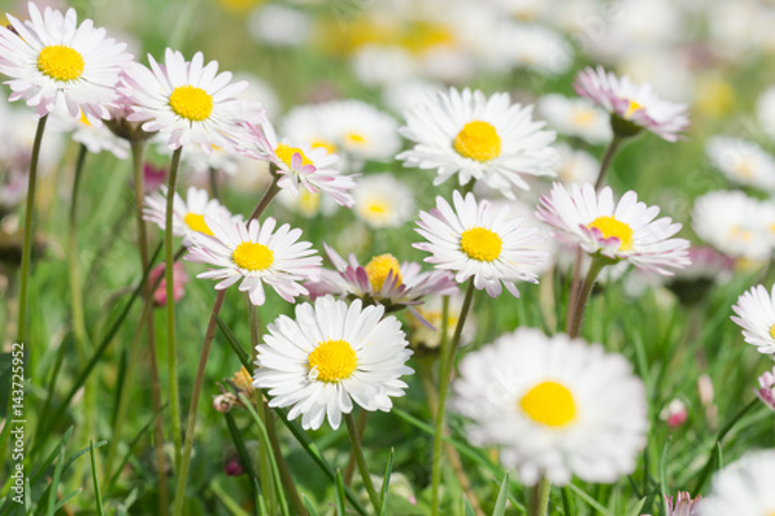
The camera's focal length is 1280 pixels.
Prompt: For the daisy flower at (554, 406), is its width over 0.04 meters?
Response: no

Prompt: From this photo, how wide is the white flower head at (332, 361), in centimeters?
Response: Around 2.3 centimeters, I'd say.

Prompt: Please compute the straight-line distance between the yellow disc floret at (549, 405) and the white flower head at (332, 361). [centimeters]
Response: Around 4.3 centimeters, point to point.

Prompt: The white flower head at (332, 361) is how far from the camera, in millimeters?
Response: Roughly 191 millimeters from the viewpoint.

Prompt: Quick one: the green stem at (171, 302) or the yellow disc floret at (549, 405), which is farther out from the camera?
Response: The more distant is the green stem.

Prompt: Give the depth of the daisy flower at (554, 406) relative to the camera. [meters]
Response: Roughly 0.159 meters.

